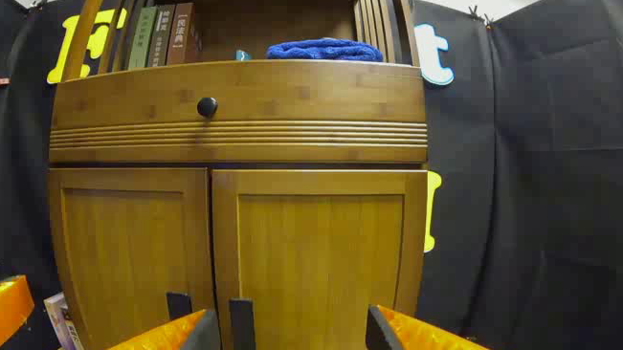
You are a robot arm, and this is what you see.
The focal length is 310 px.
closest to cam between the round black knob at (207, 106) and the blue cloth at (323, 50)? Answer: The round black knob is closer.
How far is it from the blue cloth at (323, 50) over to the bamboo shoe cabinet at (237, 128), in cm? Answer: My estimate is 23 cm.
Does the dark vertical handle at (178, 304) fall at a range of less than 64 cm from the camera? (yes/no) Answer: yes
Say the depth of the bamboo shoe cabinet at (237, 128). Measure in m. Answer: About 0.37 m from the camera.
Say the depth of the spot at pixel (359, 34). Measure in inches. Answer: Estimated at 30 in.
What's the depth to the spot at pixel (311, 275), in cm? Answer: Roughly 37 cm.
